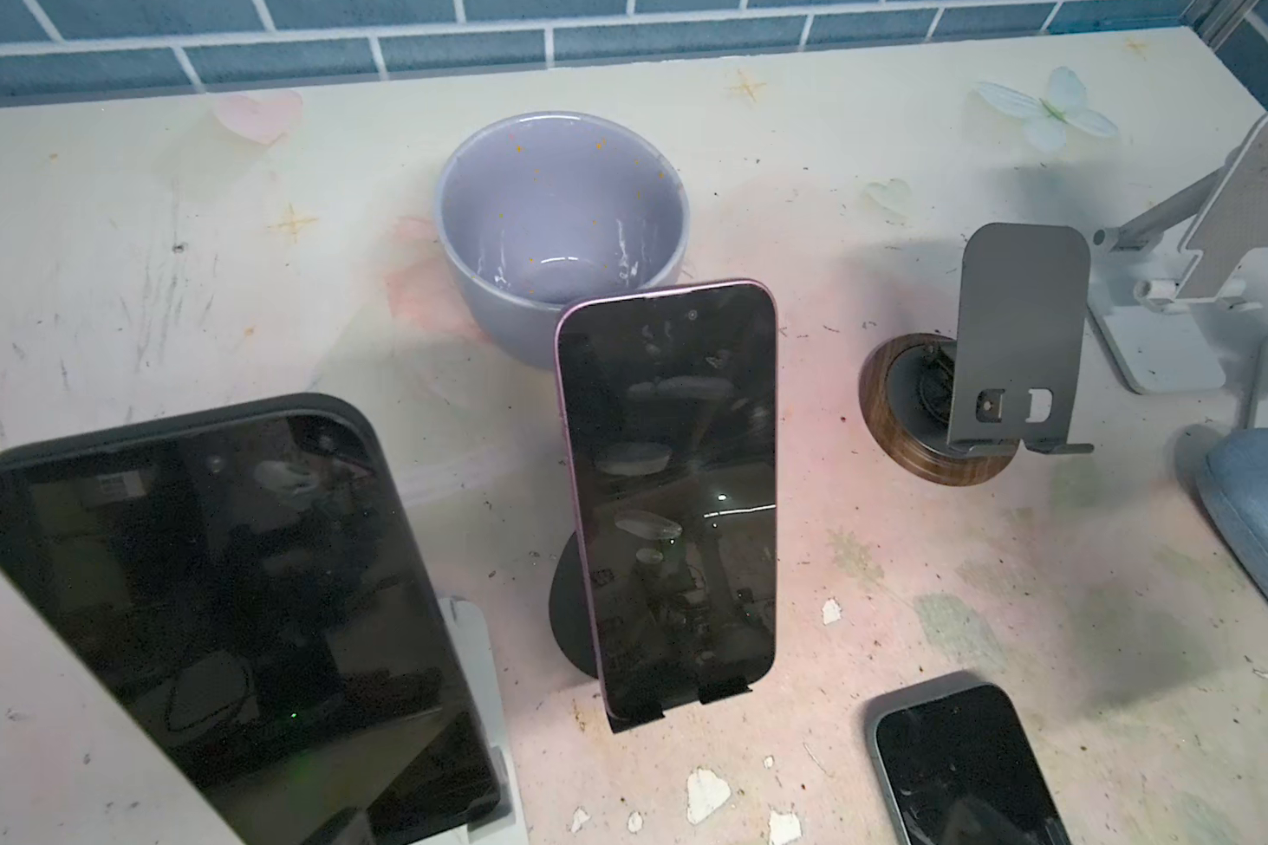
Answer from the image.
Benchmarked against the round-based black stand at (x=570, y=620), is the black-cased phone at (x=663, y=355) farther or closer from the viewer's standpoint?
A) farther
B) closer
Answer: B)
As seen in the frame, should the black-cased phone be carried up or down to reach the round-based black stand at (x=570, y=620)?
A) up
B) down
Answer: B)
Is the black-cased phone narrow enough to be grasped by fingers that can open only to 1.5 inches?
A) Yes
B) No
Answer: B)
